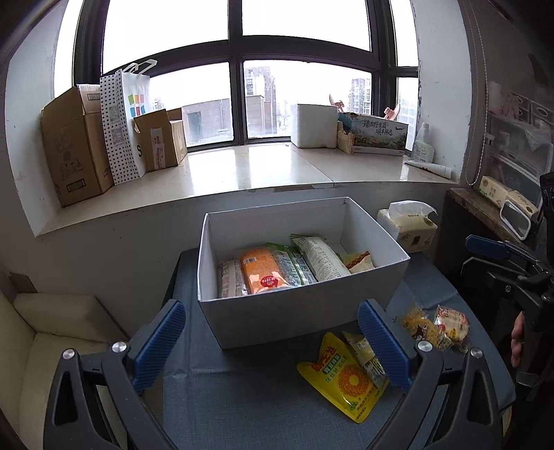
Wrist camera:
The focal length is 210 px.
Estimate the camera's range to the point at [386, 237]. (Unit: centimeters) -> 31.0 cm
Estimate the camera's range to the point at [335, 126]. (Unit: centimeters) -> 72.6 cm
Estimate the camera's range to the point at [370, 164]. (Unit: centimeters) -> 61.1 cm
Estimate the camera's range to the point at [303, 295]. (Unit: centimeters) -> 24.0 cm
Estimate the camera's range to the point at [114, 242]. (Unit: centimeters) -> 42.9 cm
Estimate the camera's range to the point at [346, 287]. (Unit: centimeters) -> 25.1 cm
